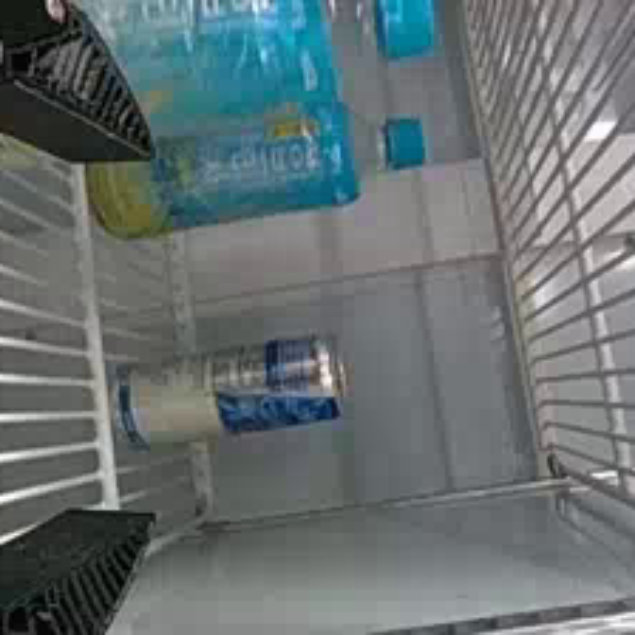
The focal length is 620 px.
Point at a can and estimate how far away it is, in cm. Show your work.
Position in the image: (253, 389)
Opposite edges: (223, 350), (234, 432)
Size in pixels = √((234 − 223)² + (432 − 350)²) = 83 px
True size ≈ 4.7 cm
Depth = focal length × true size ÷ size in pixels = 620 × 4.7 ÷ 83 = 35.1 cm
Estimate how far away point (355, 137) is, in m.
0.374
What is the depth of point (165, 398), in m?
0.346
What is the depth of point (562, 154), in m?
0.341
